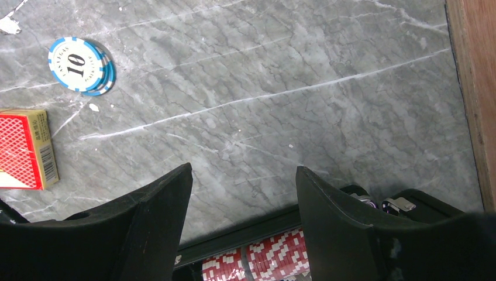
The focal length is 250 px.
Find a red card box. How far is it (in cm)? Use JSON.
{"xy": [23, 149], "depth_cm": 19.9}
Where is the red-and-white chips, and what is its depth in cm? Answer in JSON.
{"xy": [257, 261], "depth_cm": 21.9}
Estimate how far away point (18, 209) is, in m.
0.241
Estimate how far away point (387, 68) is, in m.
0.211
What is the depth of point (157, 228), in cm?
9.6
